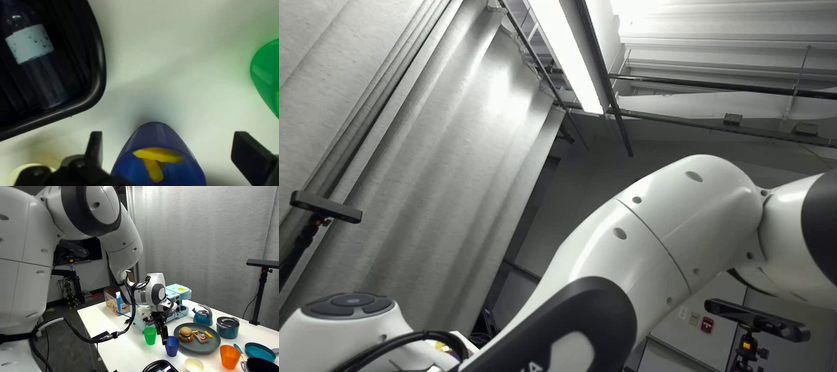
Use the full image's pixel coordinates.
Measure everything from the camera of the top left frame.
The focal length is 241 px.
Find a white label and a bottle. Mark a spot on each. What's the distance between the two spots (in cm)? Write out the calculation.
White label: at (30, 42), depth ≈ 21.1 cm
Bottle: at (43, 77), depth ≈ 23.0 cm
Difference in the image plane ≈ 2.9 cm
Depth difference = 23.0 - 21.1 = 1.9 cm
Straight-line distance = √(difference in the image plane² + depth difference²) = √(2.9² + 1.9²) = 3.5 cm
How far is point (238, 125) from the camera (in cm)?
26.0
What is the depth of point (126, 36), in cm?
23.6
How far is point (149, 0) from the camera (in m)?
0.22
